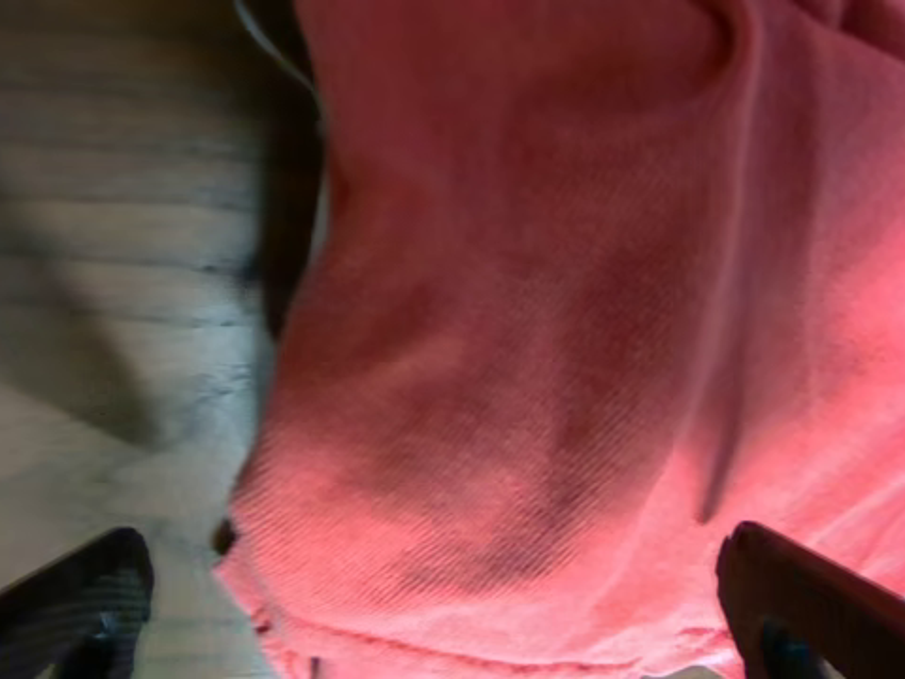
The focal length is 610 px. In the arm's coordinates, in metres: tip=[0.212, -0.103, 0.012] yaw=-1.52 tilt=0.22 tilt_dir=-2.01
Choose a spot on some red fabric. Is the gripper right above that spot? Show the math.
Red fabric: at (664, 317)
Spot straight below the gripper: (429, 557)
Offset right in the picture ≈ 0.034 m
Offset up in the picture ≈ 0.037 m
Picture right, in the arm's axes = (cos(yaw), sin(yaw)) = (cos(-1.52), sin(-1.52)) = (0.051, -0.999)
Picture up, in the arm's axes = (-sin(yaw), cos(yaw)) = (0.999, 0.051)
Move = offset right × picture right + offset up × picture up = 0.034 × (0.051, -0.999) + 0.037 × (0.999, 0.051) = (0.039, -0.032) m
Goal = tip + move = (0.212, -0.103) + (0.039, -0.032) = (0.251, -0.135) m
Distance to move = √(0.039² + (-0.032)²) = 0.050 m
Lined up (within 0.02 m)? 0.050 ≥ 0.02, so no
